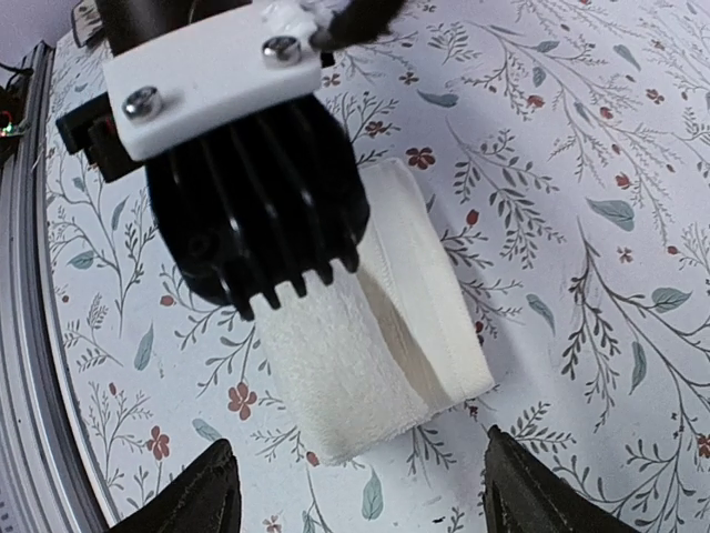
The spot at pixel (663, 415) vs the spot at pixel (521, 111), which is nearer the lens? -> The spot at pixel (663, 415) is closest.
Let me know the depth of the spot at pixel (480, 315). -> 18.0 centimeters.
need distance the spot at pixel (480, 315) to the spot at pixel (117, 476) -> It comes to 23.7 centimeters.
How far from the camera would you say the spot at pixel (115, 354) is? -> The camera is 20.4 centimeters from the spot at pixel (115, 354).
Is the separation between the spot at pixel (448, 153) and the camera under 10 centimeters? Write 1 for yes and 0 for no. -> 0
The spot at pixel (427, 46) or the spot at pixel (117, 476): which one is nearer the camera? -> The spot at pixel (117, 476), it seems.
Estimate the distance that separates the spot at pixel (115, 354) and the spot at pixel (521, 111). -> I'd say 30.4 centimeters.
